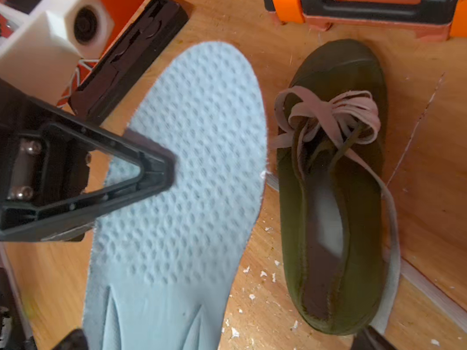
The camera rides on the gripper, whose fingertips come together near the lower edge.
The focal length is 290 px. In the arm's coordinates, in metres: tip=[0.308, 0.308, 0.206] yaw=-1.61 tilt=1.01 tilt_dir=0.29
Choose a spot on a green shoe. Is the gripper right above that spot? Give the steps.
Green shoe: pixel (329, 193)
Where the gripper would land: (328, 339)
Offset right in the picture: about 0.024 m
Offset up in the picture: about 0.099 m
Picture right, in the arm's axes = (cos(yaw), sin(yaw)) = (cos(-1.61), sin(-1.61)) = (-0.039, -0.999)
Picture up, in the arm's axes = (-sin(yaw), cos(yaw)) = (0.999, -0.039)
Move = offset right * picture right + offset up * picture up = 0.024 * (-0.039, -0.999) + 0.099 * (0.999, -0.039) = (0.098, -0.028) m
New position = tip + move = (0.308, 0.308) + (0.098, -0.028) = (0.406, 0.280) m
Distance to move = sqrt(0.098^2 + (-0.028)^2) = 0.102 m
Lined up (within 0.02 m)? 0.102 >= 0.02, so no
